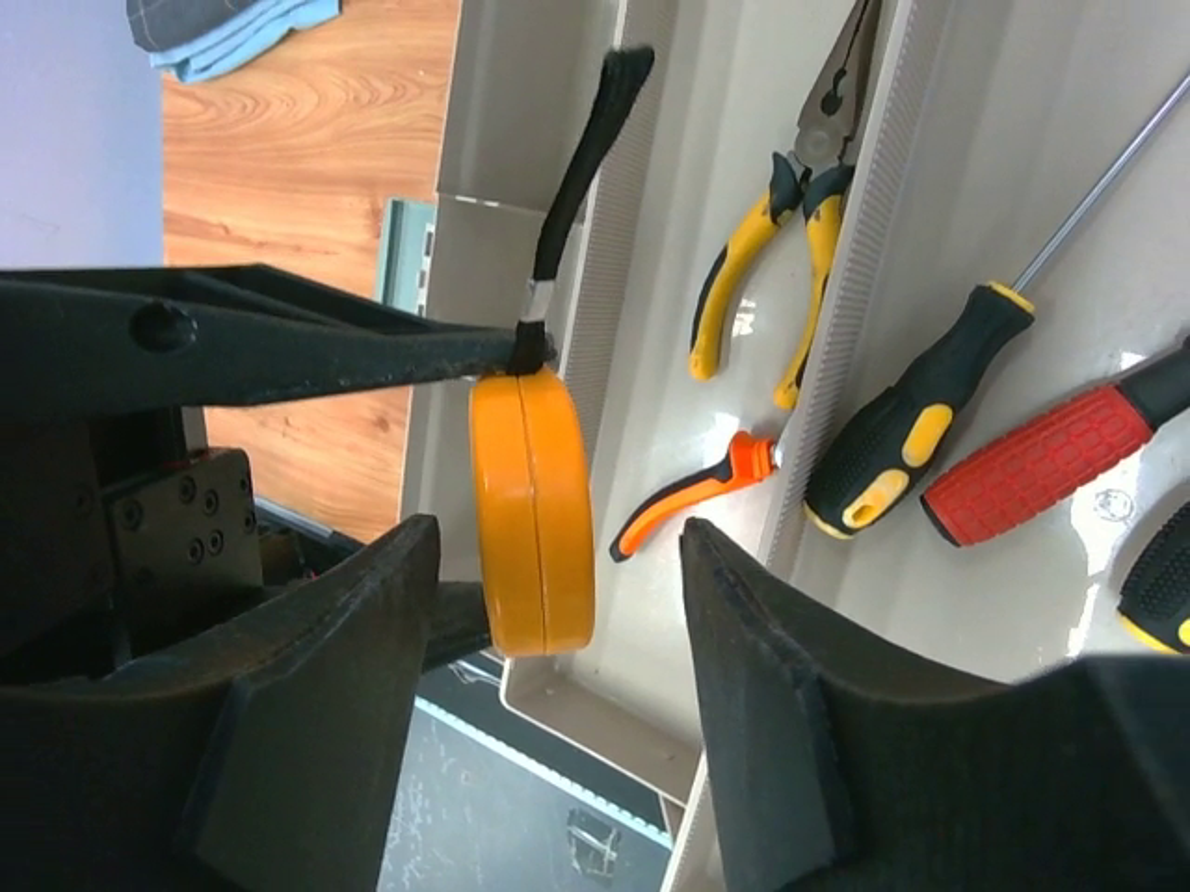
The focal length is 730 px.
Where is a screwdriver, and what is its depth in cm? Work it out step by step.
Location: (1060, 450)
Endpoints: (1049, 411), (1089, 480)
Size in pixels = sqrt((1089 - 1049)^2 + (480 - 411)^2) = 80 px
Real size ≈ 2.0 cm
Distance from the camera = focal length * real size / size in pixels = 730 * 2.0 / 80 = 18.2 cm
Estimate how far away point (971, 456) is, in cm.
20.3
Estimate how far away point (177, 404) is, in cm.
12.0
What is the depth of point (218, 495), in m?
0.17
